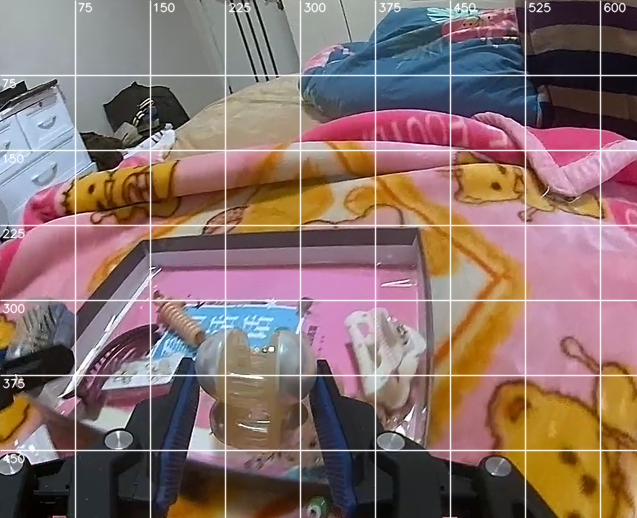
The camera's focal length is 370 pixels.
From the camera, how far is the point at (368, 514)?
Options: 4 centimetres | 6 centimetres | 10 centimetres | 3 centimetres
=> 6 centimetres
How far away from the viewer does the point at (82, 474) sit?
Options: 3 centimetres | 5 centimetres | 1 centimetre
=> 5 centimetres
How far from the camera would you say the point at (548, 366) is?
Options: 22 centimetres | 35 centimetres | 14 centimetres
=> 22 centimetres
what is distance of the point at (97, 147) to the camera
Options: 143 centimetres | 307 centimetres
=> 143 centimetres
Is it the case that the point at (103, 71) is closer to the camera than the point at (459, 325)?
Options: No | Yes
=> No
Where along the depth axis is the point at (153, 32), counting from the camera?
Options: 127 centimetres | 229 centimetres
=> 229 centimetres
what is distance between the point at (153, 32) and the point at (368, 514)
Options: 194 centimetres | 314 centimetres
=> 314 centimetres
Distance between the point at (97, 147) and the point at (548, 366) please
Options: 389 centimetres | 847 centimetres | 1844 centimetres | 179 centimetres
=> 179 centimetres
